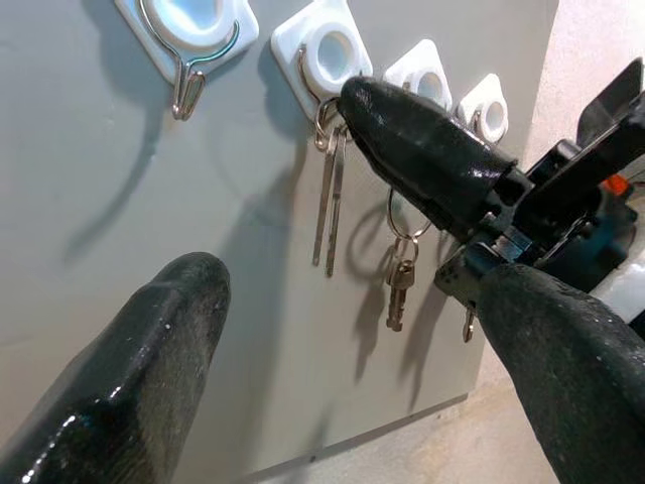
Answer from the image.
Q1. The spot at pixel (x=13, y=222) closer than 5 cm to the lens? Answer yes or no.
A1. No.

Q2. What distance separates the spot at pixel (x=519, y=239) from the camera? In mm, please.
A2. Roughly 139 mm.

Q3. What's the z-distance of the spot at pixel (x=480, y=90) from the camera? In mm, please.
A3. Roughly 237 mm.

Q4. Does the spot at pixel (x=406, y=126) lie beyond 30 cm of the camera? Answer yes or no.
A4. No.

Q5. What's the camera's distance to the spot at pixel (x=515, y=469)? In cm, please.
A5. Roughly 41.2 cm.

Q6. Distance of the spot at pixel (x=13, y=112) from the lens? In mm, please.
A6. Roughly 117 mm.

